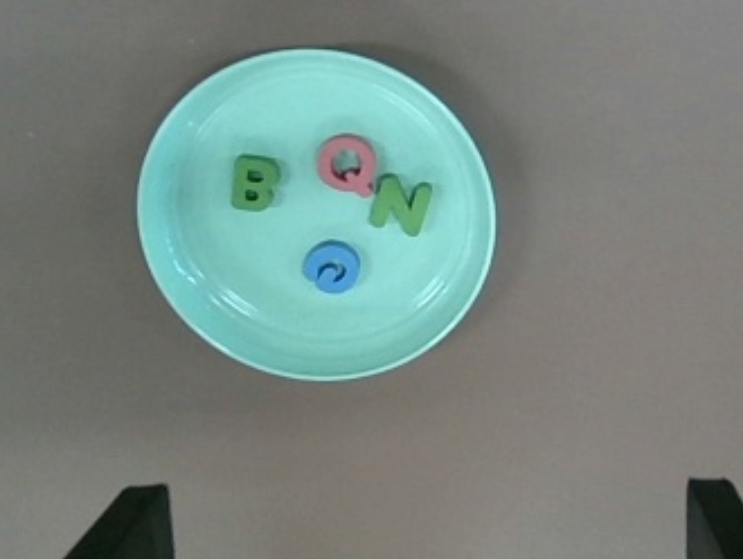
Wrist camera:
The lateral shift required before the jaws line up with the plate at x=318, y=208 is 8.3 cm to the left.
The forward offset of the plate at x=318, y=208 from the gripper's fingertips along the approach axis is 34.5 cm.
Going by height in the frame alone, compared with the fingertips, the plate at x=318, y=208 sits higher.
